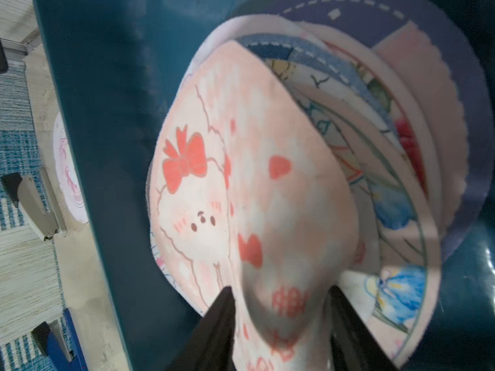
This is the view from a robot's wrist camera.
What forward advance puts the fingertips level with the orange bow at pixel 185,162? approx. 6.9 cm
Distance and direction, both horizontal and vertical, from the gripper's aim to the orange bow at pixel 185,162? left 6.2 cm, then up 3.1 cm
